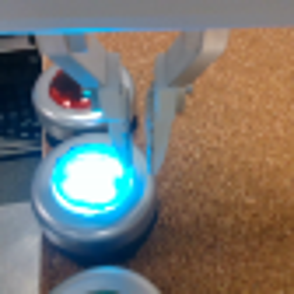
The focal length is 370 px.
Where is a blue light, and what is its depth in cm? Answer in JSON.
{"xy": [89, 180], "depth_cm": 19.3}
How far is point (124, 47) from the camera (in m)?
0.331
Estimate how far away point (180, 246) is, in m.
0.215
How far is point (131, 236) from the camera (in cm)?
19.4
